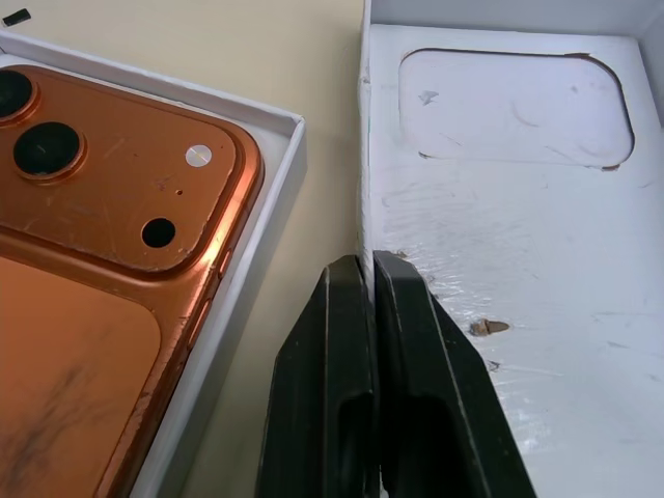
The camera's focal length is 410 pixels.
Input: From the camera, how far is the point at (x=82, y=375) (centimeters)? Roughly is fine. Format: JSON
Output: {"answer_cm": 8}
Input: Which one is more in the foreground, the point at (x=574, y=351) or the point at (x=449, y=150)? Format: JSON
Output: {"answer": "point at (x=574, y=351)"}
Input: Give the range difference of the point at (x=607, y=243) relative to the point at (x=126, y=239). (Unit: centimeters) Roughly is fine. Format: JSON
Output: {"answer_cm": 2}
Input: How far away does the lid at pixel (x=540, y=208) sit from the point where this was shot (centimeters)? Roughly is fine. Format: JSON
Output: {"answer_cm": 12}
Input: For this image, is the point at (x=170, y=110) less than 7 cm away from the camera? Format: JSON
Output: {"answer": false}
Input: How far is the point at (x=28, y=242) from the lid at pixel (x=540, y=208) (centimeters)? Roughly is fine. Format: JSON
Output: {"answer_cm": 14}
